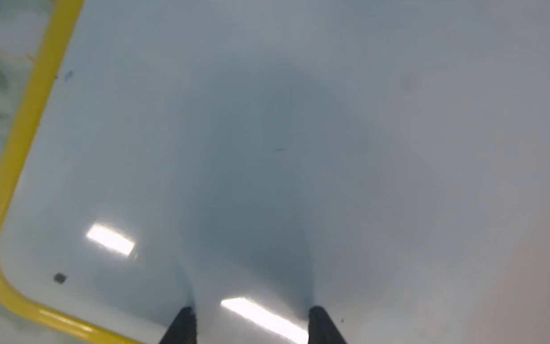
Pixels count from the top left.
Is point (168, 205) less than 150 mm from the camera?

yes

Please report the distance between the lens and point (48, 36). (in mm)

72 mm

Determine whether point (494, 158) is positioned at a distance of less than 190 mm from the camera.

yes

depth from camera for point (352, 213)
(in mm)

101 mm

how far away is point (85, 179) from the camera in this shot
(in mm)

84 mm

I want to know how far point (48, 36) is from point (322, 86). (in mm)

75 mm

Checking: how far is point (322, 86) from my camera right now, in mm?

87 mm

